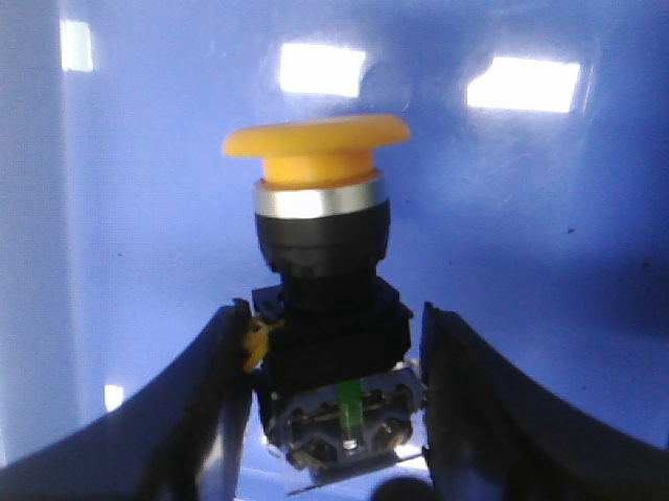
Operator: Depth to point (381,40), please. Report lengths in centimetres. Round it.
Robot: 15 cm or so.
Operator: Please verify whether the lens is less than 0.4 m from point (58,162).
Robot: yes
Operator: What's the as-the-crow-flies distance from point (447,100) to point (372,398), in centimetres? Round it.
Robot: I'd say 9 cm.
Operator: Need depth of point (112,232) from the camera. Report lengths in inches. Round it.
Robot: Maybe 7 in.
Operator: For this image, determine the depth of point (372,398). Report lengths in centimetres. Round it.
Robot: It's about 11 cm away.
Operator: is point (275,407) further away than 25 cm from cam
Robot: no
